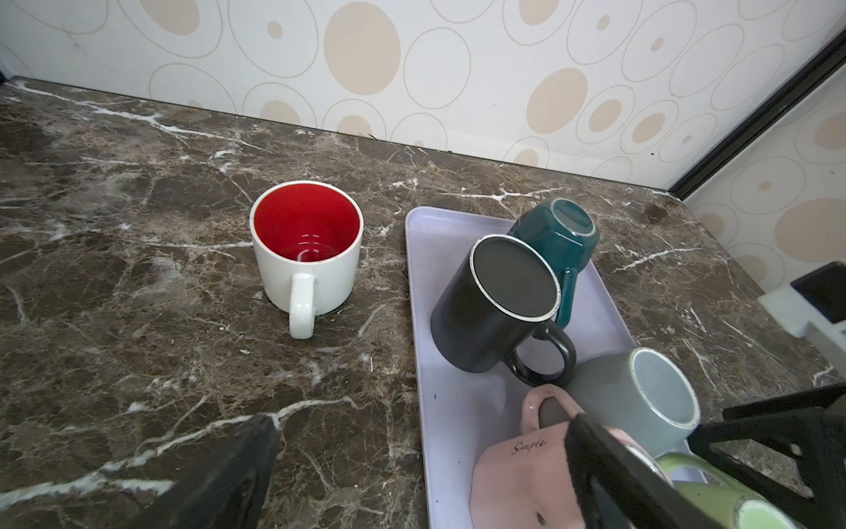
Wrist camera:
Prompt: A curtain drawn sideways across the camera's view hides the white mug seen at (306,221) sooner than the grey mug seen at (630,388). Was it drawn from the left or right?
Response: left

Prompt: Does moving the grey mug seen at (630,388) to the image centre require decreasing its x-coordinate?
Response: yes

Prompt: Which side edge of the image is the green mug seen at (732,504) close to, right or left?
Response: right

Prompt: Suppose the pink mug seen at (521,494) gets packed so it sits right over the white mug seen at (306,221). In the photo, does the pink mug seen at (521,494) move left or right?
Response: left

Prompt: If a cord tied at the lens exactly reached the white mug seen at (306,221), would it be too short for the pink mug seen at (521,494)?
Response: no

